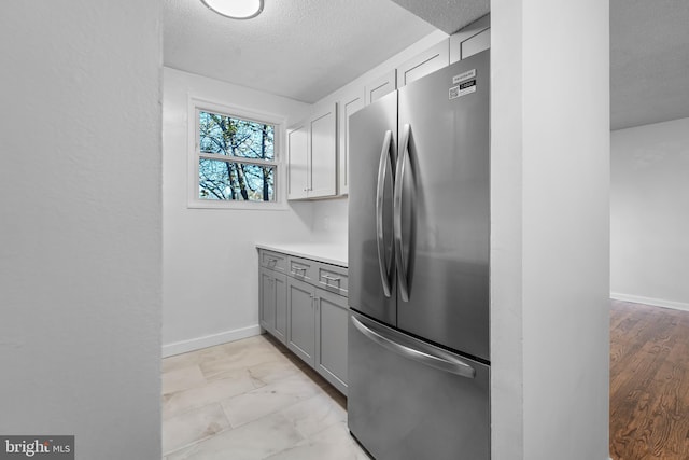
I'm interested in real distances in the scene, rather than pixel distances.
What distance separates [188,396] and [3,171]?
230 cm

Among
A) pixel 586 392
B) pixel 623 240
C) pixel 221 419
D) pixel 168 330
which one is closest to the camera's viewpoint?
pixel 586 392

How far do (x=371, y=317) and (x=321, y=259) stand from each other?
706 millimetres

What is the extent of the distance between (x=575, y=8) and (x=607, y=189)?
2.52ft

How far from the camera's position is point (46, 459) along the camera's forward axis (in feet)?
1.01

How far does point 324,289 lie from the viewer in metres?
2.12

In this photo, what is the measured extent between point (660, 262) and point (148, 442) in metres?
5.98

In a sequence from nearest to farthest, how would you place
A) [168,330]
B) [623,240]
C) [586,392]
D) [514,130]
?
[514,130], [586,392], [168,330], [623,240]

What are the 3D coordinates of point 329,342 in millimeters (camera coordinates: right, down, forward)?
(-98, 752, 2102)

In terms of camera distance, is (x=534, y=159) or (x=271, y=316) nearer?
(x=534, y=159)

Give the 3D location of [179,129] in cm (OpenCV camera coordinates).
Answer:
(-149, -90, 281)

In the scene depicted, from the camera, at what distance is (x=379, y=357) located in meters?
1.49

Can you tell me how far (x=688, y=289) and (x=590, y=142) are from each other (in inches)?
180

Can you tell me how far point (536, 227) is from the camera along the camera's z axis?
0.97 metres

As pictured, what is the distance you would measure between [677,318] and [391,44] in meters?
4.62

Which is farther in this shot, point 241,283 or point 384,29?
point 241,283

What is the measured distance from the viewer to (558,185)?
1067 mm

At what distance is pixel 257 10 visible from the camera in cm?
193

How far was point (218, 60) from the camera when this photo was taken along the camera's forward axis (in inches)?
103

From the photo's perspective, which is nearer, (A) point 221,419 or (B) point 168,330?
(A) point 221,419

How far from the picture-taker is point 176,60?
2625mm

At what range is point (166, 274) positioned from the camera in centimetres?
271

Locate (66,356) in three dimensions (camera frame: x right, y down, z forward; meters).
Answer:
(-0.29, 0.13, 0.33)
